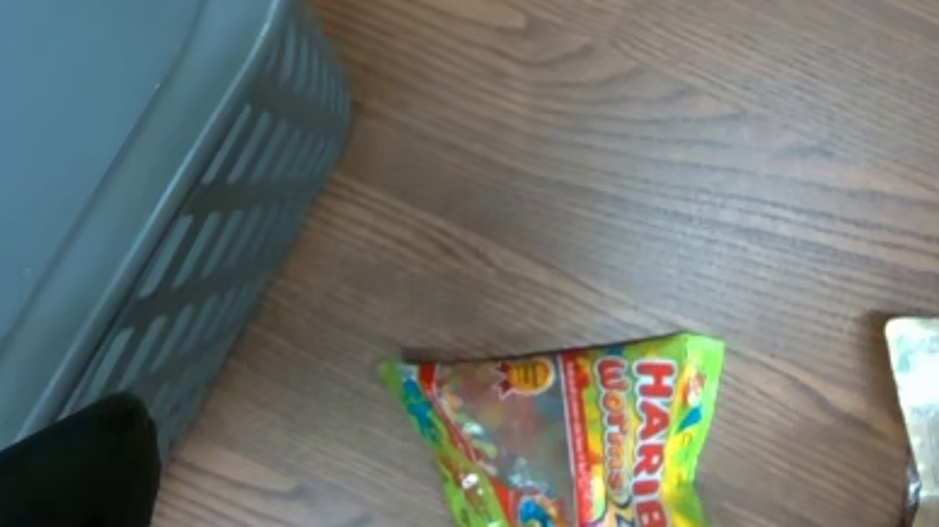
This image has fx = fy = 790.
The along-axis distance from the fingertips to the grey basket @ (64, 93) works out to 0.334 metres.
Moving straight along its axis, the tool tip reaches the level of the packet @ (565, 431) after 0.220 metres.
Measured against the claw, the grey basket @ (64, 93) lies left.
